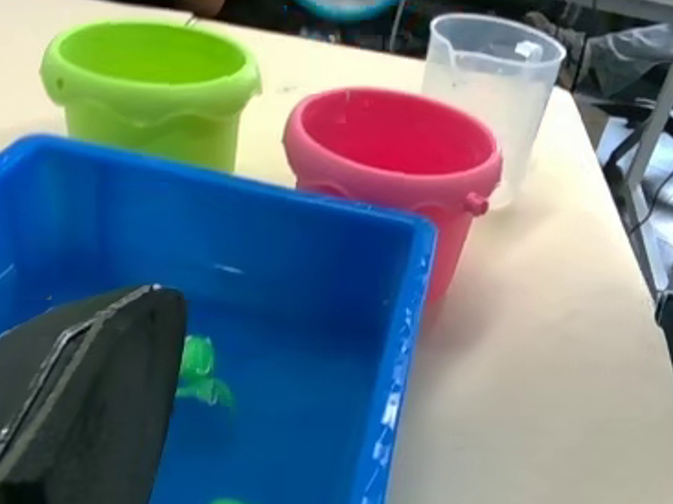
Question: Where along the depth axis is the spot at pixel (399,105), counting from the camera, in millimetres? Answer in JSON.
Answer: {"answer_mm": 389}

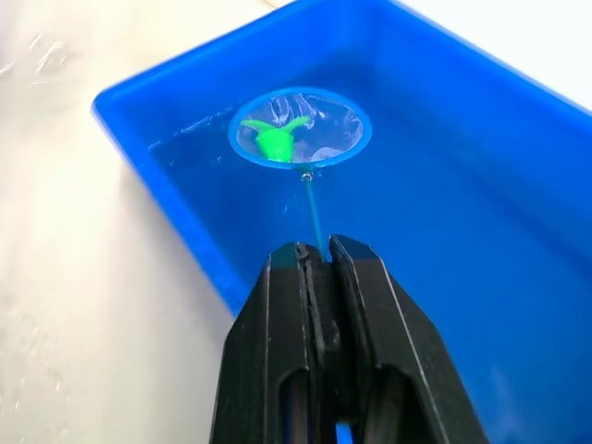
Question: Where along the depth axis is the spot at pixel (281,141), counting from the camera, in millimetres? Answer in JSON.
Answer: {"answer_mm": 187}

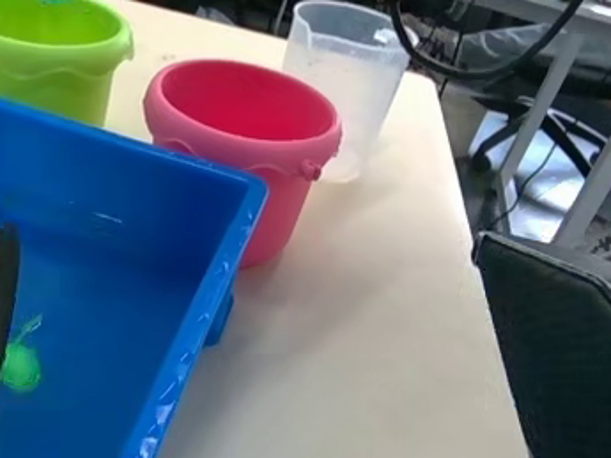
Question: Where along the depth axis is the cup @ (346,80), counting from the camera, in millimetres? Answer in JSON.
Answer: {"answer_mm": 437}

